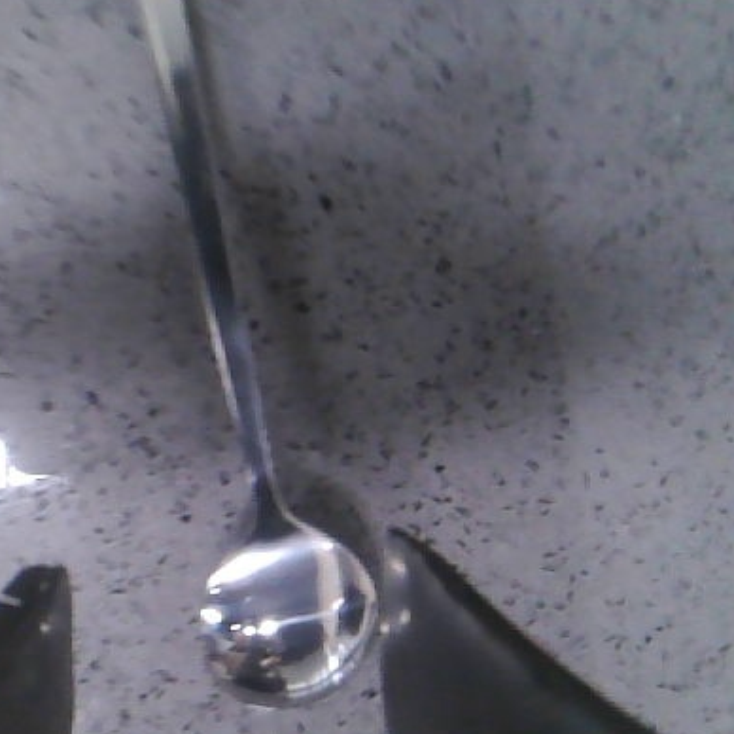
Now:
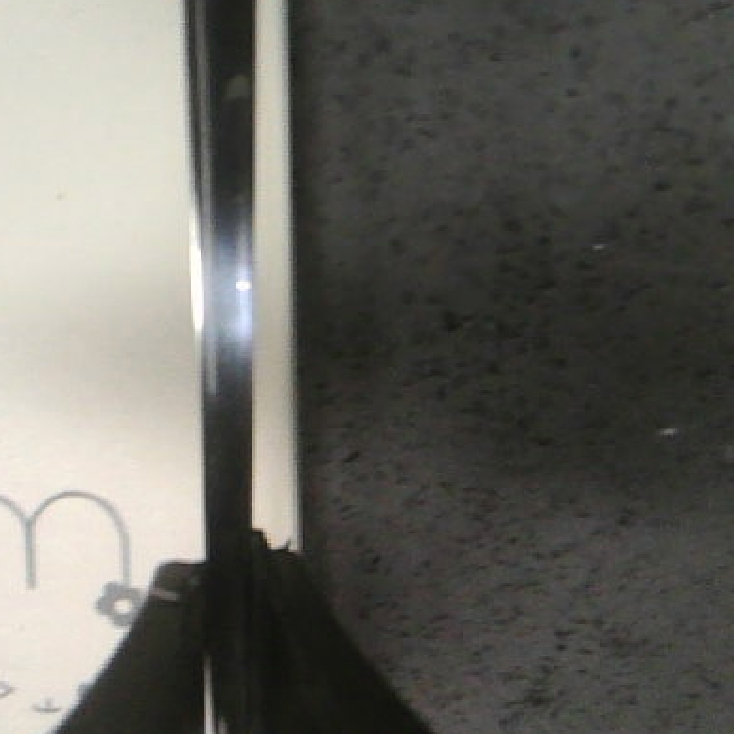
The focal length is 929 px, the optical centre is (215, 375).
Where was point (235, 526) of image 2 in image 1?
moved
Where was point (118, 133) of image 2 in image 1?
out of view
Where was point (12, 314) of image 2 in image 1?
out of view
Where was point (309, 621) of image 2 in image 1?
on the gripper
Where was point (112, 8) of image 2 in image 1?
out of view
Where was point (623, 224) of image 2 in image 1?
out of view
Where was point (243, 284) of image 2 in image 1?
moved
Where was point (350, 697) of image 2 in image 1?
on the gripper
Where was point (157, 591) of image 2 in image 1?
on the gripper
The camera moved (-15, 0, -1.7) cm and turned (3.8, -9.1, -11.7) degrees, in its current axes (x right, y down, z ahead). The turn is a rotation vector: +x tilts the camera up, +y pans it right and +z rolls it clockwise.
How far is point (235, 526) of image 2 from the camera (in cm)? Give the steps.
Match in image 1: it moved, so can't triangulate
Depth by eye ≈ 11.4 cm
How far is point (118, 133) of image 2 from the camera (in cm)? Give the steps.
Match in image 1: out of view, so can't triangulate
Depth by eye ≈ 20.6 cm
